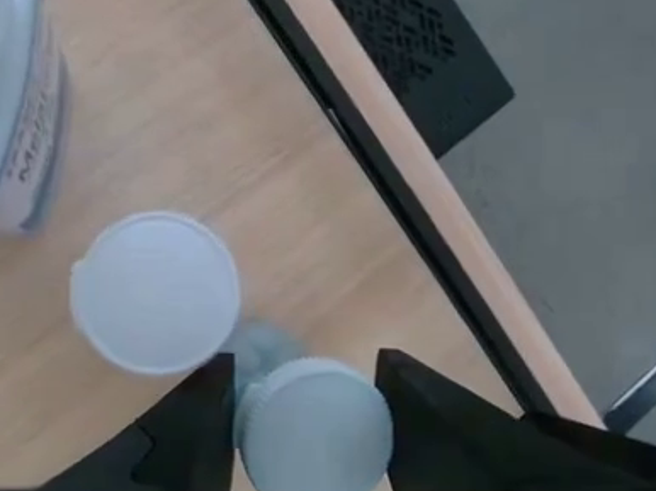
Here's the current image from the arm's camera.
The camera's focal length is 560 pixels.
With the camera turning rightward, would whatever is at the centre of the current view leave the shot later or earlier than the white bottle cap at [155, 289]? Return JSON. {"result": "later"}
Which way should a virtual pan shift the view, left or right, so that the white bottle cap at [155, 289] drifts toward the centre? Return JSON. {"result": "left"}
